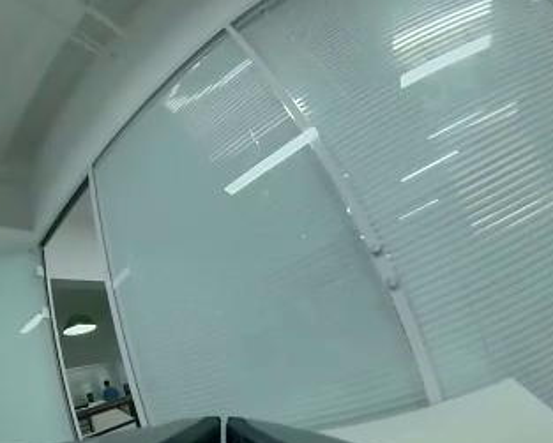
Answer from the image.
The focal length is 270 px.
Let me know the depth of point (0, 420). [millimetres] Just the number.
765
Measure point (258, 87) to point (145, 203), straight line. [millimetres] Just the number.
672
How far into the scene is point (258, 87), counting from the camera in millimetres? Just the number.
1003
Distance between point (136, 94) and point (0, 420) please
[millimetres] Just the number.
2143
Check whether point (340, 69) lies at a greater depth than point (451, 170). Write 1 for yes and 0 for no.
1
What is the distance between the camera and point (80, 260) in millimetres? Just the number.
2090
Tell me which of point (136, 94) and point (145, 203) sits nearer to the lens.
point (145, 203)
